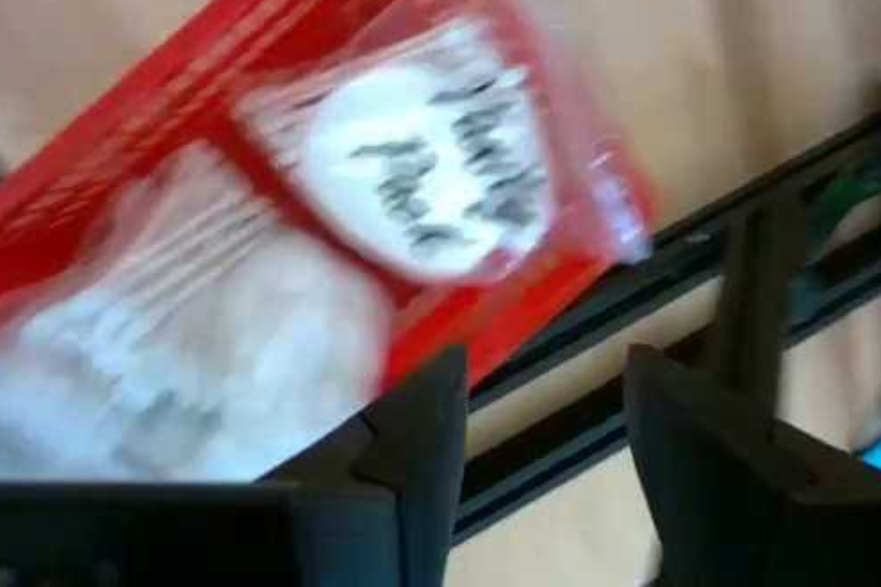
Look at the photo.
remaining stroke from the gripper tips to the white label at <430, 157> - 0.055m
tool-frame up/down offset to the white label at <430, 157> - 0.030m up
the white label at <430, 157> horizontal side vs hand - left
